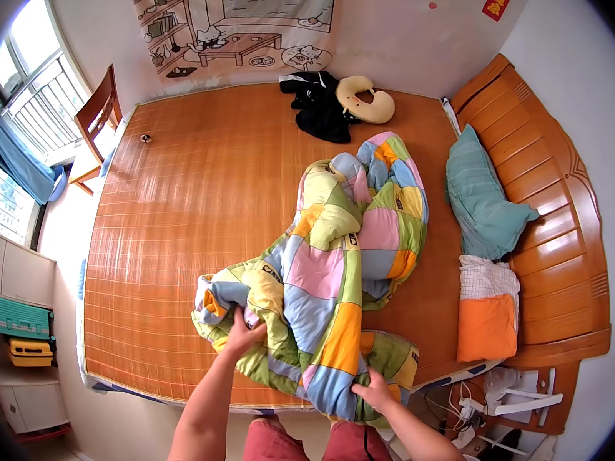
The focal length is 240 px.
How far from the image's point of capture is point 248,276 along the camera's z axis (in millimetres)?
574

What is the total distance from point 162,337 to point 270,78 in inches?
50.37

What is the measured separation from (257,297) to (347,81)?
1.10m

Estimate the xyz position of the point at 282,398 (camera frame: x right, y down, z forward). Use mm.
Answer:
(-84, 560, 643)

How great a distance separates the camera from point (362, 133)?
103.9 cm

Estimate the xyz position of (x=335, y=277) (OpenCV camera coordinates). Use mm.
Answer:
(68, 115, 575)

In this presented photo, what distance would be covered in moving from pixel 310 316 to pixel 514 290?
875 mm

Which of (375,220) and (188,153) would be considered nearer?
(375,220)

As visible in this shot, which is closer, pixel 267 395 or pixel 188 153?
pixel 267 395

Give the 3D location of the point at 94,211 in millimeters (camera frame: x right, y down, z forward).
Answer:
(-1000, -92, 768)

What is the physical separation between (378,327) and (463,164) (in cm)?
81.9

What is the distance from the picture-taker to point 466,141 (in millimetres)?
940

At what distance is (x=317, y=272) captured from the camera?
589mm

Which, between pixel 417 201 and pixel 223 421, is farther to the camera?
pixel 417 201

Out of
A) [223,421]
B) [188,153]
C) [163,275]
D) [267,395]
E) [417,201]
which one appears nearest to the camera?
[223,421]

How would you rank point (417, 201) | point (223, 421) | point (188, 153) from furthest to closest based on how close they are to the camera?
point (188, 153) > point (417, 201) > point (223, 421)

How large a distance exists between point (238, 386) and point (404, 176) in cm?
98.6

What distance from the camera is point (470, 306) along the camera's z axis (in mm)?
689

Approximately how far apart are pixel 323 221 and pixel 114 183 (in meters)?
0.98

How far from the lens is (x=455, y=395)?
2.227ft

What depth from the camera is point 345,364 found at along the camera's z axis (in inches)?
17.17

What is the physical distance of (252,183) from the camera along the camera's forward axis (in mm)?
898

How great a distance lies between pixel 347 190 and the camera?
827mm
